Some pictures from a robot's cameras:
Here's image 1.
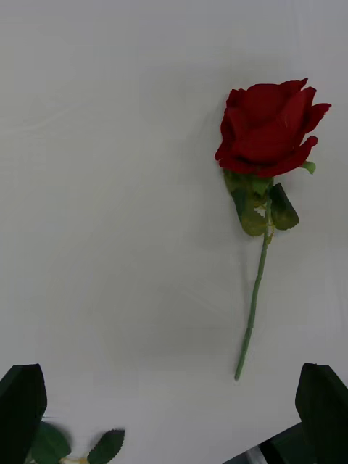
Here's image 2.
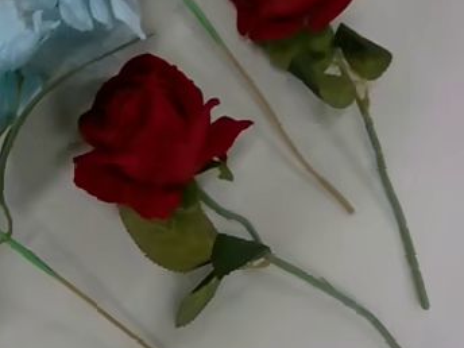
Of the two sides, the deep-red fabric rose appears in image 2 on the left.
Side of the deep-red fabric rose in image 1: right.
